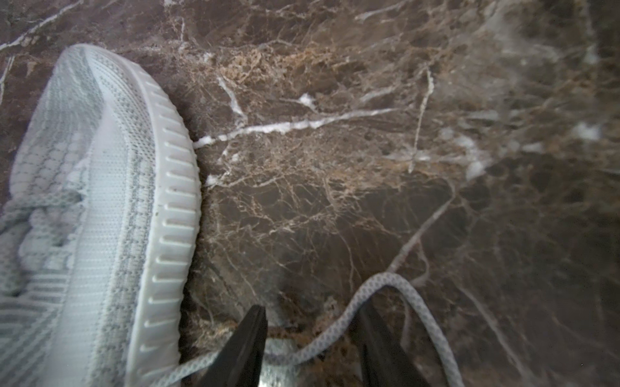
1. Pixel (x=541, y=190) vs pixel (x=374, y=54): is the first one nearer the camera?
Yes
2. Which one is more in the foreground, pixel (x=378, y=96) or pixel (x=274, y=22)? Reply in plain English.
Weighing pixel (x=378, y=96) against pixel (x=274, y=22) for camera distance, the nearer is pixel (x=378, y=96).
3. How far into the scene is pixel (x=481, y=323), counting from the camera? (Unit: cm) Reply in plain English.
The distance from the camera to pixel (x=481, y=323) is 9 cm.
